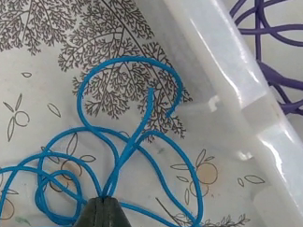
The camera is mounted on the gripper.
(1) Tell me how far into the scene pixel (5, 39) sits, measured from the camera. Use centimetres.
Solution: Looks like 15.9 cm.
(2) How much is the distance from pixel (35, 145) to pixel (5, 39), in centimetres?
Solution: About 4.8 cm.
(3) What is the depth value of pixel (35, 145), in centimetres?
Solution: Around 15.9 cm.
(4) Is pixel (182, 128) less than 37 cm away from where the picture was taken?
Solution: Yes
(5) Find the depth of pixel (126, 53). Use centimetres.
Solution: Estimated at 16.5 cm.
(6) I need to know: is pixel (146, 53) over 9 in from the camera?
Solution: No
